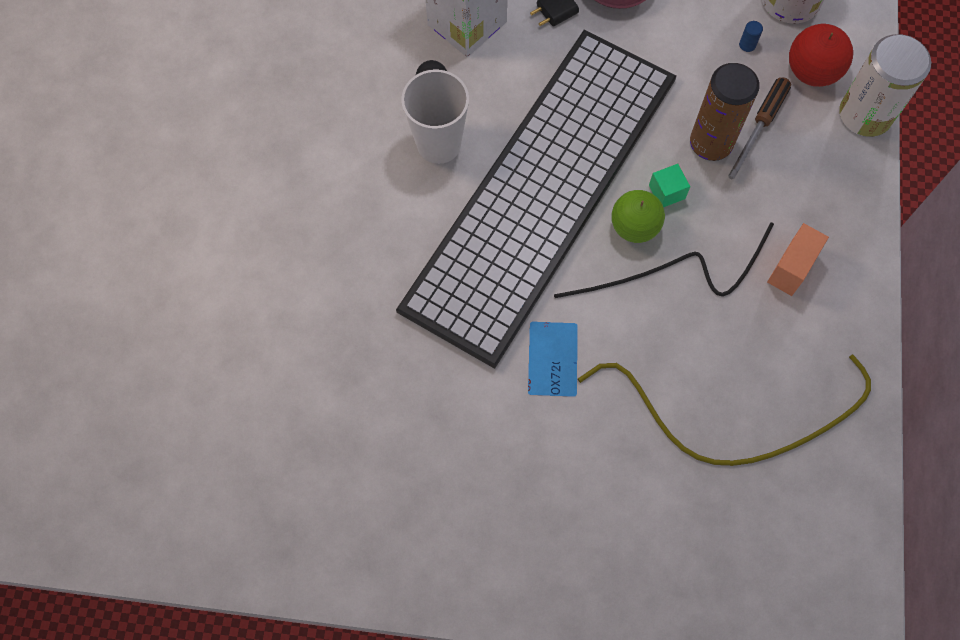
The real-world distance between the card at [553, 359] and pixel [689, 473] is approximately 19.3 cm.
In camera coordinates, the screwdriver at [764, 117] has a depth of 126.5 cm.
The card at [553, 359] lies at roughly 118.3 cm from the camera.
